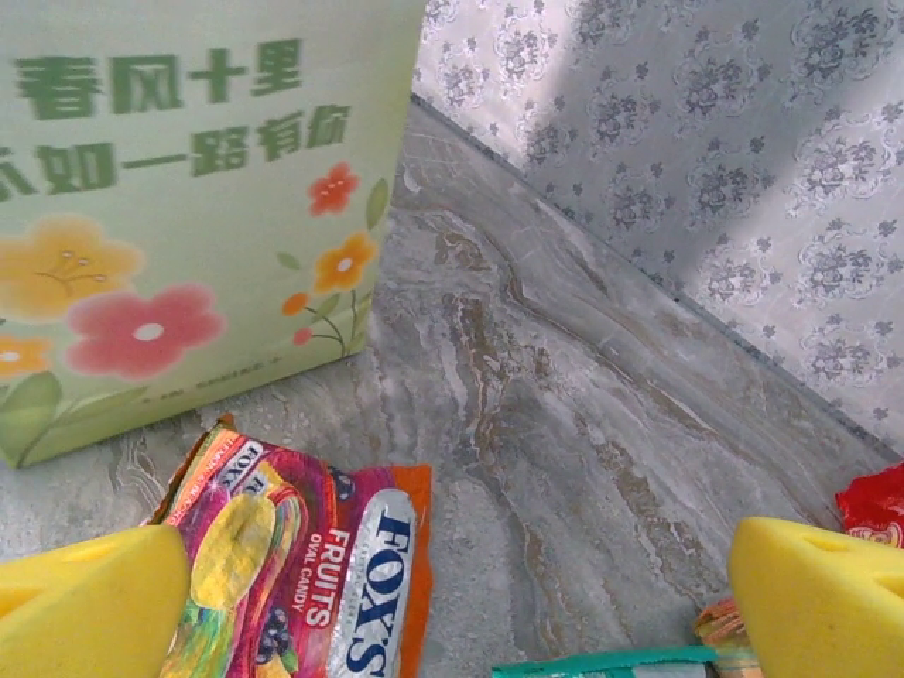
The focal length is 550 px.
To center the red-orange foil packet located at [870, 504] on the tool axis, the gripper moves 29.9 centimeters right and 20.3 centimeters down.
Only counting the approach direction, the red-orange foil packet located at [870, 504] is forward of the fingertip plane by 23.4 centimeters.
